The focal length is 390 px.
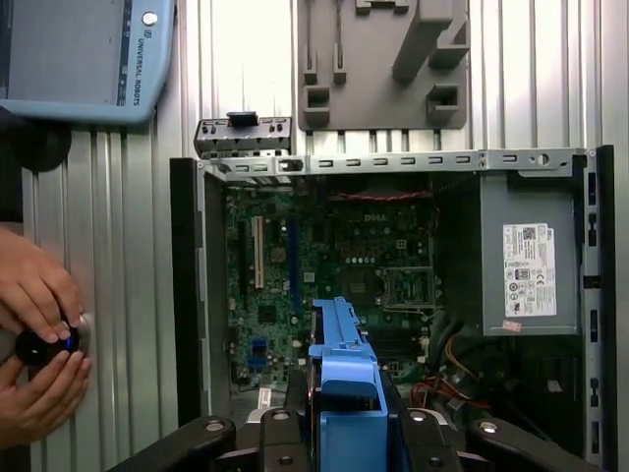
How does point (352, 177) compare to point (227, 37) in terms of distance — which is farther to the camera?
point (227, 37)

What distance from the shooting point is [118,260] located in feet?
1.623

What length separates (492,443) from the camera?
3.87 inches

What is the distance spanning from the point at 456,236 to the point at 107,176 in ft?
1.397

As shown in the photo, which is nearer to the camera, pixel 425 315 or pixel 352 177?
pixel 352 177

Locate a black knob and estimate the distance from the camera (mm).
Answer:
(44, 346), 453 mm

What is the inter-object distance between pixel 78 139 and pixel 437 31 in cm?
44.2

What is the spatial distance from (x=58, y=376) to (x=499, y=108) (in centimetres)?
63.0

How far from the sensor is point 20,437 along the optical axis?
472mm

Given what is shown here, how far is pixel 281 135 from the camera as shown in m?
0.353

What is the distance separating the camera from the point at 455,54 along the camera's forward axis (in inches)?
17.53

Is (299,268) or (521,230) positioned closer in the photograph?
(521,230)

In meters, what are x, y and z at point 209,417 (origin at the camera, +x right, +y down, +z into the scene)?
(-0.028, 0.047, 0.104)

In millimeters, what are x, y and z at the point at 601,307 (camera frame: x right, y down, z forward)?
(232, 53, 310)

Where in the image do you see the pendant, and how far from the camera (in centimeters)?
[84, 59], 46.3 centimeters

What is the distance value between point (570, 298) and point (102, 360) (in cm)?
53.2

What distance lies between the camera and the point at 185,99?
48.7cm

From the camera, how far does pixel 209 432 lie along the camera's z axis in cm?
9.9

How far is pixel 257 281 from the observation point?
45.7 cm
